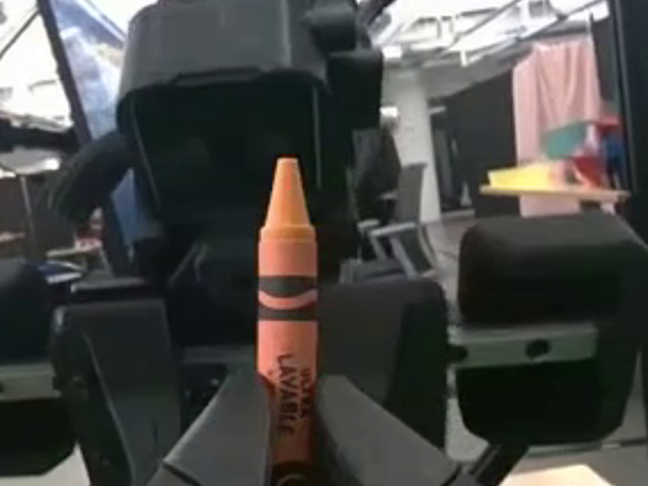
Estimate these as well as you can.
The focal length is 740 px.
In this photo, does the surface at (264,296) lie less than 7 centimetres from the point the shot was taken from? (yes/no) no
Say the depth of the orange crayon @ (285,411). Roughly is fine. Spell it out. nine centimetres
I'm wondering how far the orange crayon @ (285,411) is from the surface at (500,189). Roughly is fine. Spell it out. three hundred thirty-eight centimetres
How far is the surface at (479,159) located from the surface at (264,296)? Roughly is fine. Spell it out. four hundred seventy-eight centimetres
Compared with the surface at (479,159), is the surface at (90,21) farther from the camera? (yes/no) no
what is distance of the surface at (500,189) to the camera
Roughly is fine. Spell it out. three hundred thirty-seven centimetres
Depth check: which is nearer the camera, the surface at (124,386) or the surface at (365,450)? the surface at (365,450)
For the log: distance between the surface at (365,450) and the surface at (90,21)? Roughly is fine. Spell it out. one hundred four centimetres
